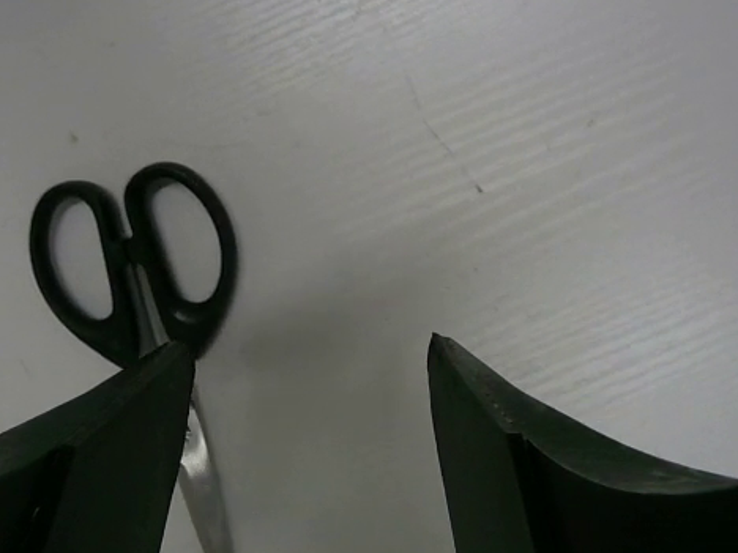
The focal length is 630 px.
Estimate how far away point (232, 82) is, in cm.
18.6
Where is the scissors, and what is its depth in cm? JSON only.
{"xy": [136, 260], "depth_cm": 19.4}
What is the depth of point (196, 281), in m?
0.198
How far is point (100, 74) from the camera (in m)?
0.188
